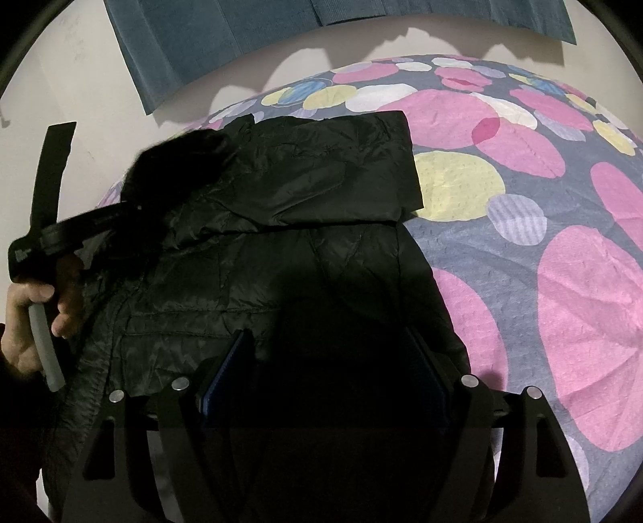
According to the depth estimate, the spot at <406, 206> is 14.5 centimeters from the camera.
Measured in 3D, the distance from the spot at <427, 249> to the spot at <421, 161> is 10.5 centimeters.
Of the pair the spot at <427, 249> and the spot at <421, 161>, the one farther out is the spot at <421, 161>.
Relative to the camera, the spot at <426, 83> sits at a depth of 30.8 centimeters.
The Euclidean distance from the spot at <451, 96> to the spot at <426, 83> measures 8.4 centimeters.
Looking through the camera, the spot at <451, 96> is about 25.9 centimeters away.
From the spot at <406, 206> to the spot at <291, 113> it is 33.7 centimeters.
